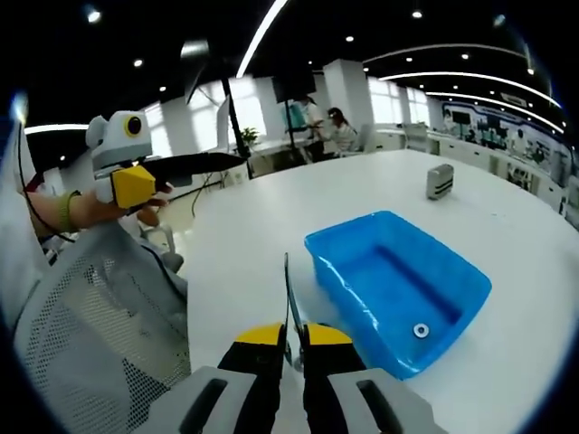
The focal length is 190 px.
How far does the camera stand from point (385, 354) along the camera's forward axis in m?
0.095

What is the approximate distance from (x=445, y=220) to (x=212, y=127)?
425.9 cm

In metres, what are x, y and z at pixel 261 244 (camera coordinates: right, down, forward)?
(-0.048, 0.021, 0.300)

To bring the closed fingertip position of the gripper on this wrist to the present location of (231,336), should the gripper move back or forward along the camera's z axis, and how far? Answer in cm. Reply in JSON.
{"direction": "forward", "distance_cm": 3.7}

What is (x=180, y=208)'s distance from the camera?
122.74 inches

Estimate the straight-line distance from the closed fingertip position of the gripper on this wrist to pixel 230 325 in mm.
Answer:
92

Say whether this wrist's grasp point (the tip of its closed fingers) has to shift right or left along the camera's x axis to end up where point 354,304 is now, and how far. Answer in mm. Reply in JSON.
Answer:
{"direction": "right", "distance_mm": 43}

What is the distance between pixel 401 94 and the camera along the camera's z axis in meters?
4.084

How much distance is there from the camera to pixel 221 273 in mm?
252

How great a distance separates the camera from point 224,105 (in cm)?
64.7

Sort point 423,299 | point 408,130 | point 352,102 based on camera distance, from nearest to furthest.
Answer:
point 423,299, point 408,130, point 352,102

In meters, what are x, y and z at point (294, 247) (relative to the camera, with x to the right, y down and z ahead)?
(0.004, 0.023, 0.280)

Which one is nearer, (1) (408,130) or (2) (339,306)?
(2) (339,306)

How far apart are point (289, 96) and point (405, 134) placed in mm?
1951

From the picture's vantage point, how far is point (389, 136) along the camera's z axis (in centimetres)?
262.7

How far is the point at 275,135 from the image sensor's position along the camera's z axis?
397.2cm

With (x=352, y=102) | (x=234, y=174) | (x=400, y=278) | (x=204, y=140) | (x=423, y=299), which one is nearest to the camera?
(x=423, y=299)

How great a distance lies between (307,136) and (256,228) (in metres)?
2.047

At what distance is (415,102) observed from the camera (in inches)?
168.91

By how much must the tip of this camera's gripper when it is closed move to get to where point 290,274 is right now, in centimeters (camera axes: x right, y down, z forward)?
(-0.6, -0.9, 10.6)

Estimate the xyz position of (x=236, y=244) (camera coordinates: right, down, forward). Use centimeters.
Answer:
(-9.4, 2.2, 31.3)

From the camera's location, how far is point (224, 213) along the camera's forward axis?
1.451ft

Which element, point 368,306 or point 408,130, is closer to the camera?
point 368,306

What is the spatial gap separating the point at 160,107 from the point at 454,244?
469.6cm

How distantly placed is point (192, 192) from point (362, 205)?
4368mm

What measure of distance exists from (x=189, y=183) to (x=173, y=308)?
0.518 feet
